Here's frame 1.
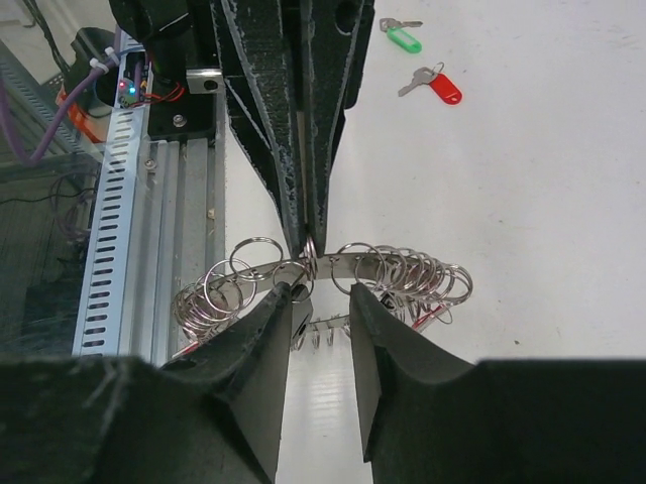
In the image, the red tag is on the right.
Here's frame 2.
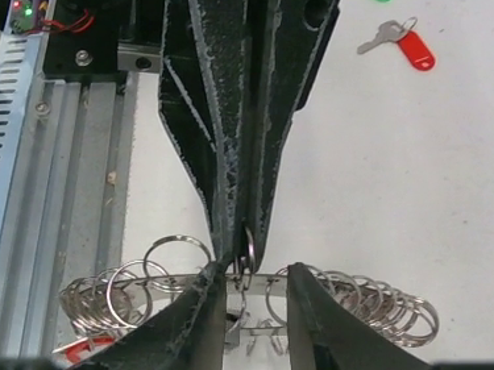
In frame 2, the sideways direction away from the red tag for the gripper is left.
